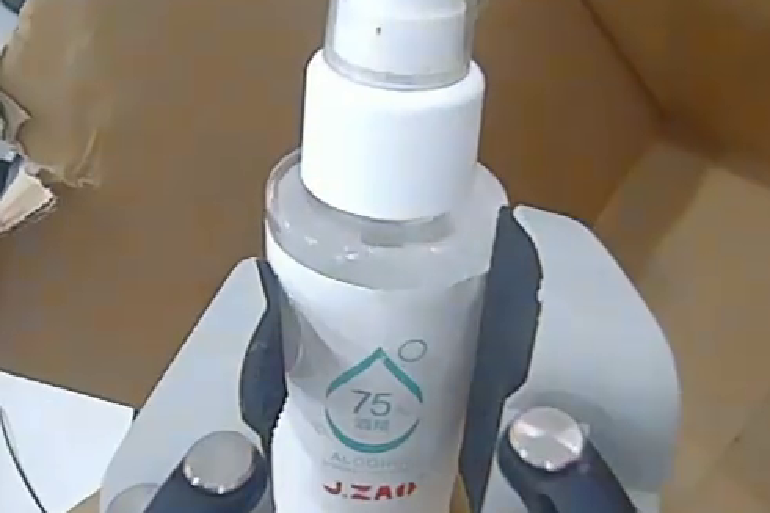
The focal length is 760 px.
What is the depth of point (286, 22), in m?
0.238
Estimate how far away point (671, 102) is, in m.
0.339
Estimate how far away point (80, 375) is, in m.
0.256
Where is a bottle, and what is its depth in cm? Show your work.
Position in the image: (381, 217)
Opposite edges: (266, 198), (493, 238)
Size in pixels = sqrt((493 - 266)^2 + (238 - 198)^2) = 230 px
Actual size: about 3.6 cm
Distance = focal length * actual size / size in pixels = 760 * 3.6 / 230 = 11.9 cm
